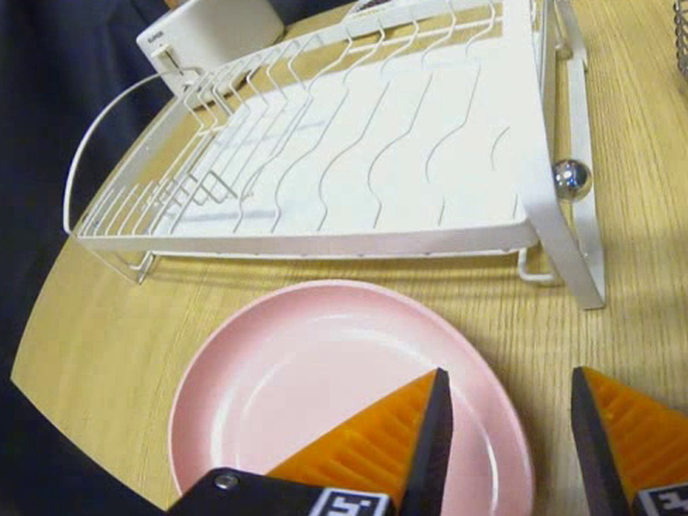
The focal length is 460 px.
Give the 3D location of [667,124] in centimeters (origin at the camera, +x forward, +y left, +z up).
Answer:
(21.3, -18.8, 8.9)

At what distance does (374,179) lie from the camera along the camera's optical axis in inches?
12.31

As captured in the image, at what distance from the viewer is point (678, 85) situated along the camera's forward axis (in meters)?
0.222

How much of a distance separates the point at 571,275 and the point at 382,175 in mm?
180

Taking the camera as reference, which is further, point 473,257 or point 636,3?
point 636,3

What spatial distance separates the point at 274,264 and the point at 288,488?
240 millimetres

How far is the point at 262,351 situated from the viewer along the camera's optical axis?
26.2cm

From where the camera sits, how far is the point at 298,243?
0.219m

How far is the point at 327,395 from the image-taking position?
0.229m

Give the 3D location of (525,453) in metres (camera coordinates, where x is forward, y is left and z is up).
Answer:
(0.143, -0.057, -0.083)

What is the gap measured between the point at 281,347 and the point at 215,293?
3.98 inches

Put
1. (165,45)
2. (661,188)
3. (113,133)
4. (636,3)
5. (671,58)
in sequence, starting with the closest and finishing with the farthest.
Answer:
(661,188), (671,58), (636,3), (165,45), (113,133)

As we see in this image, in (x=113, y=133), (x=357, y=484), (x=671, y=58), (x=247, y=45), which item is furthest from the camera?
(x=113, y=133)

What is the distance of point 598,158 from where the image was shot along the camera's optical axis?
9.13 inches

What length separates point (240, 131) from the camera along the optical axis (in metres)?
0.460

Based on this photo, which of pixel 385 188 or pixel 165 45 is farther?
pixel 165 45

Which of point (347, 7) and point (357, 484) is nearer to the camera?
point (357, 484)

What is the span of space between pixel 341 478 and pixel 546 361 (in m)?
0.125

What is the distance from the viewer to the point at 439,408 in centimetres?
12.7

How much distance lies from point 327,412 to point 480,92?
0.269 meters

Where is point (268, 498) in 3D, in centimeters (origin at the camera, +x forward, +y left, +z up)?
(8.3, 2.1, -5.7)

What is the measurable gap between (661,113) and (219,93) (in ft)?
1.427

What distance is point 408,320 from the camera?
213mm
